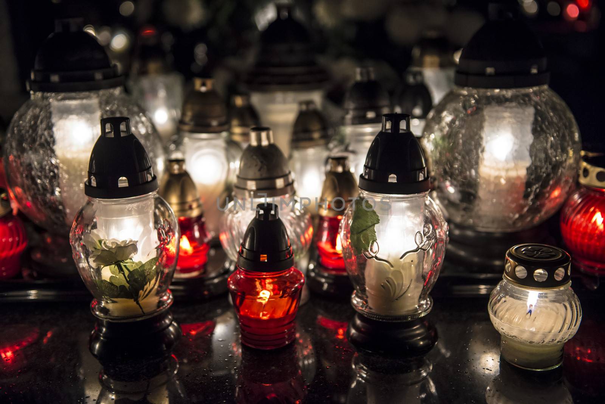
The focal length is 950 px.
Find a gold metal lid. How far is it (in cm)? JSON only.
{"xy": [337, 187], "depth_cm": 114.4}
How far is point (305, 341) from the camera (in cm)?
107.0
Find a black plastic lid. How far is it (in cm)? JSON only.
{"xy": [72, 61], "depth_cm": 114.0}
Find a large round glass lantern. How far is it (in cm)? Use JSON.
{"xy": [502, 136], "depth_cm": 112.8}
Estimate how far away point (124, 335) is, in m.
1.040
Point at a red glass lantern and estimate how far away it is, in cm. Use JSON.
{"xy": [266, 282], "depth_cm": 103.2}
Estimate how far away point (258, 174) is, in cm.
110.8
